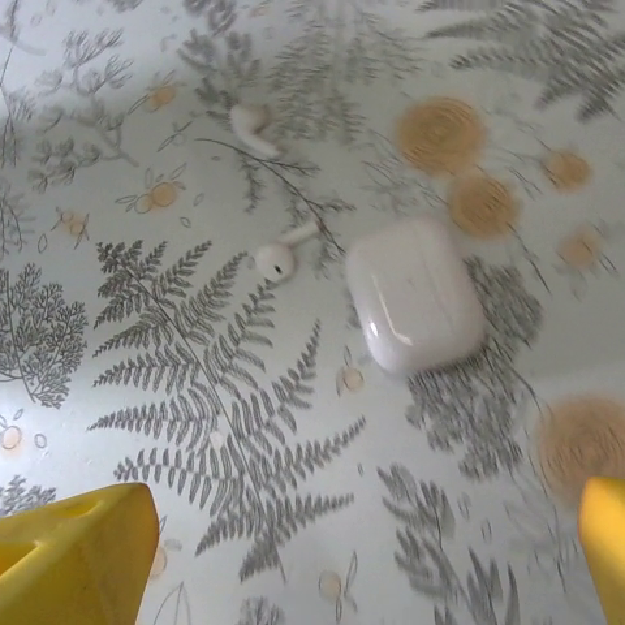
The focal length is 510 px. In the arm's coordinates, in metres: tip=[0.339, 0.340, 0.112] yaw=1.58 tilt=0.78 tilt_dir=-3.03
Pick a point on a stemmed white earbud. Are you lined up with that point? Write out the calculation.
Stemmed white earbud: pixel (249, 117)
Spot straight below the gripper: (391, 499)
Offset right in the image ≈ -0.061 m
Offset up in the image ≈ 0.169 m
Image right, in the arm's axes = (cos(yaw), sin(yaw)) = (cos(1.58), sin(1.58)) = (-0.009, 1.000)
Image up, in the arm's axes = (-sin(yaw), cos(yaw)) = (-1.000, -0.009)
Move = offset right × image right + offset up × image up = -0.061 × (-0.009, 1.000) + 0.169 × (-1.000, -0.009) = (-0.168, -0.063) m
Target = tip + move = (0.339, 0.340) + (-0.168, -0.063) = (0.171, 0.277) m
Distance to move = √((-0.168)² + (-0.063)²) = 0.179 m
Lined up (within 0.02 m)? 0.179 ≥ 0.02, so no
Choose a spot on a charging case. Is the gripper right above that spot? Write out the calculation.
Charging case: pixel (412, 287)
Spot straight below the gripper: (391, 499)
Offset right in the image ≈ 0.011 m
Offset up in the image ≈ 0.073 m
Image right, in the arm's axes = (cos(yaw), sin(yaw)) = (cos(1.58), sin(1.58)) = (-0.009, 1.000)
Image up, in the arm's axes = (-sin(yaw), cos(yaw)) = (-1.000, -0.009)
Move = offset right × image right + offset up × image up = 0.011 × (-0.009, 1.000) + 0.073 × (-1.000, -0.009) = (-0.073, 0.010) m
Target = tip + move = (0.339, 0.340) + (-0.073, 0.010) = (0.266, 0.350) m
Distance to move = √((-0.073)² + 0.010²) = 0.074 m
Lined up (within 0.02 m)? 0.074 ≥ 0.02, so no
